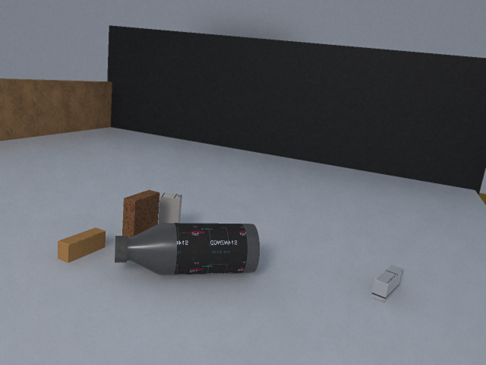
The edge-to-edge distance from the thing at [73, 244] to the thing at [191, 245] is 47 mm.
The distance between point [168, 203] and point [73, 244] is 145 mm.
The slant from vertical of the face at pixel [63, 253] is 0 degrees.
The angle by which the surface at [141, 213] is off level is 90 degrees.
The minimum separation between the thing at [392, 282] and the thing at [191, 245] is 134 mm.
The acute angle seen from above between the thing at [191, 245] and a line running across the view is 15 degrees.
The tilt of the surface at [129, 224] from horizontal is 90 degrees.
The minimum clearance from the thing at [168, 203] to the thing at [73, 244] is 84 mm.
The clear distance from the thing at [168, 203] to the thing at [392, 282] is 274 mm.
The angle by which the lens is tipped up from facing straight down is 76 degrees.
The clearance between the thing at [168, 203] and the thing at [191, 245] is 81 mm.
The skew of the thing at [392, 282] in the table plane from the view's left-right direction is 53 degrees.
